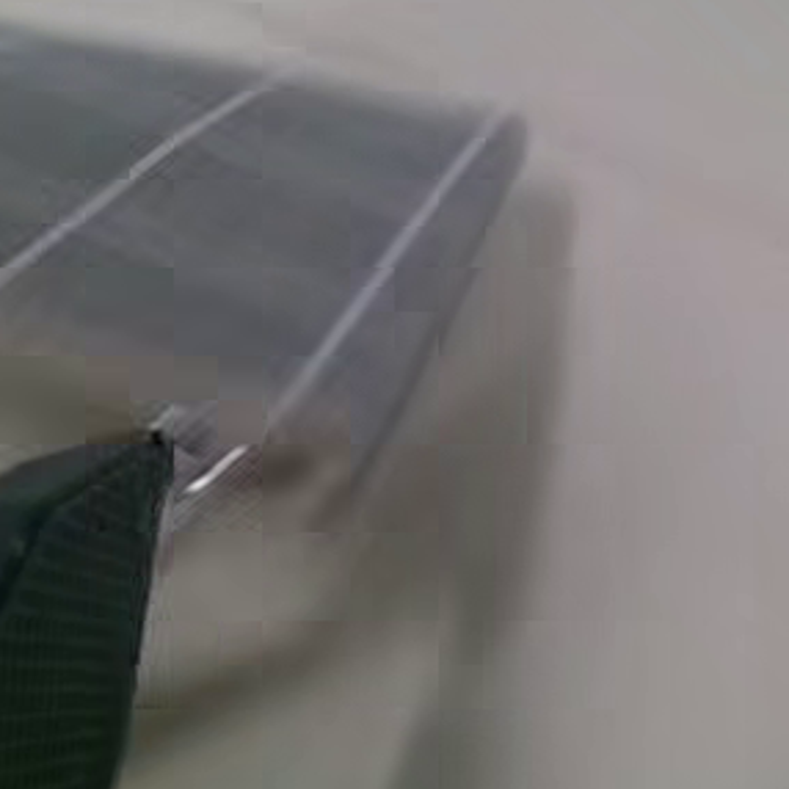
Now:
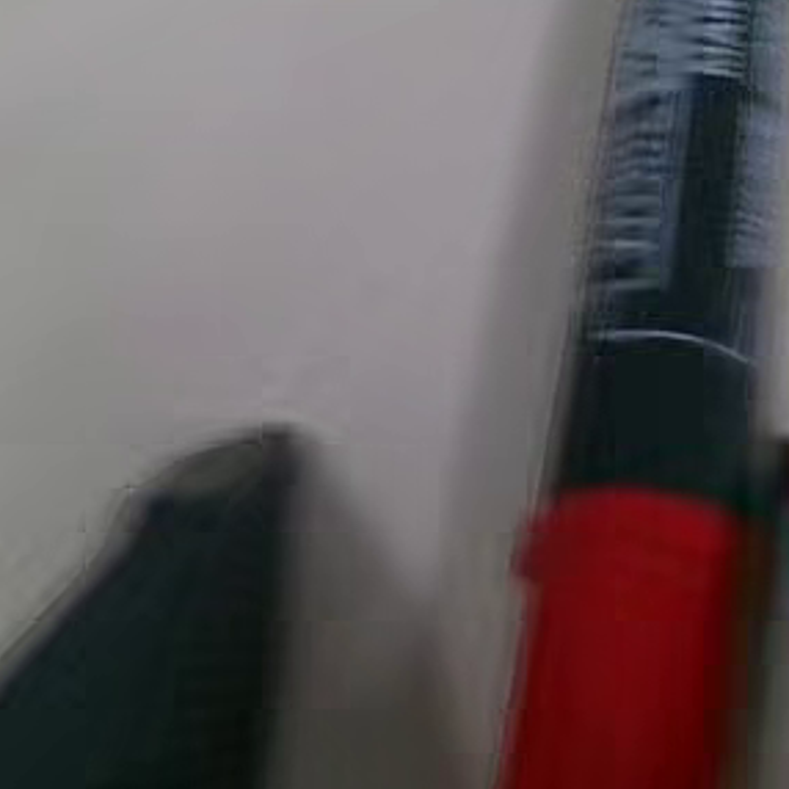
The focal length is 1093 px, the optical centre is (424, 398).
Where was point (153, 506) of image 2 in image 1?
on the gripper
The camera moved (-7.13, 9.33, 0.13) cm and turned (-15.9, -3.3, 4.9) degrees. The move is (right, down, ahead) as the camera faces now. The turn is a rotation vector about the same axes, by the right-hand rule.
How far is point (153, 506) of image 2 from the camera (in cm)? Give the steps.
Match in image 1: it moves with the camera, so can't triangulate
Estimated depth ~ 8.0 cm
